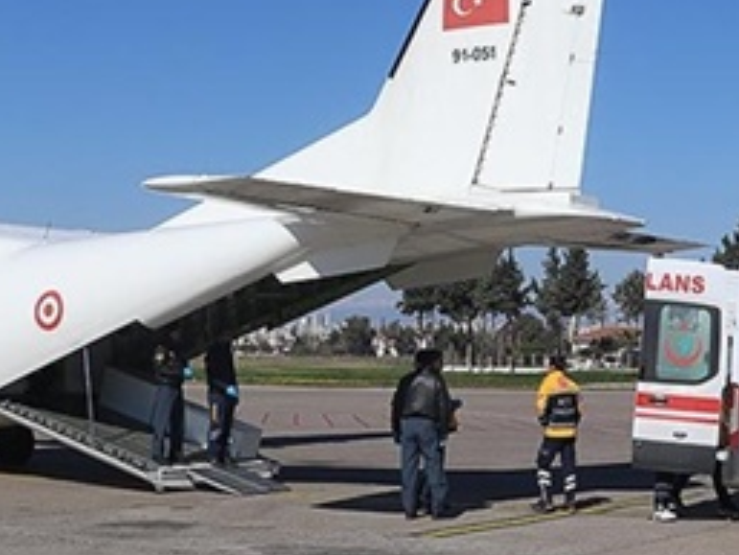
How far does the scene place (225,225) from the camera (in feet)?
58.4

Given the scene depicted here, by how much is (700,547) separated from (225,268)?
6.20 metres

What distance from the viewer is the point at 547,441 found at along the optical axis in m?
16.8

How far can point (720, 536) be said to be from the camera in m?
14.5

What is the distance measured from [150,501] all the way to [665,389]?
576 cm

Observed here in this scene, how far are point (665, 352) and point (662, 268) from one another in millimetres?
801

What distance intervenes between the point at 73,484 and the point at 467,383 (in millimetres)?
33445

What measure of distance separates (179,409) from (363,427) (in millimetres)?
12749

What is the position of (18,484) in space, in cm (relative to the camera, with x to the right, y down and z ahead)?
(-419, 247, 2023)

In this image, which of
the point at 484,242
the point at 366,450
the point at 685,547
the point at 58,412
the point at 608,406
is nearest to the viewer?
the point at 685,547

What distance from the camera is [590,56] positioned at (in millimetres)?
16062

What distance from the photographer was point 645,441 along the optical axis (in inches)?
626

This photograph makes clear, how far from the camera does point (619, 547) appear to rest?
543 inches

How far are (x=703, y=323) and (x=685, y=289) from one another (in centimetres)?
37

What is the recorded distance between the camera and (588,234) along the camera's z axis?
16.0 meters

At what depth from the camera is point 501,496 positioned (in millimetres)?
18576

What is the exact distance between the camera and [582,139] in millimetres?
16026

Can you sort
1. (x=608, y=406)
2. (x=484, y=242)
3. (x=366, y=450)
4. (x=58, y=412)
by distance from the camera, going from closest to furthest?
(x=484, y=242) < (x=58, y=412) < (x=366, y=450) < (x=608, y=406)

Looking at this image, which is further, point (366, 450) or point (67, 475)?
point (366, 450)

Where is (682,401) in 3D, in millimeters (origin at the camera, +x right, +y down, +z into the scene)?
(2973, 1170, 15803)

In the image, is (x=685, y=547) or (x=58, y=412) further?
(x=58, y=412)

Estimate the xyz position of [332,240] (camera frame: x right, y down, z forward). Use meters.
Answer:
(-0.38, -0.38, 17.04)
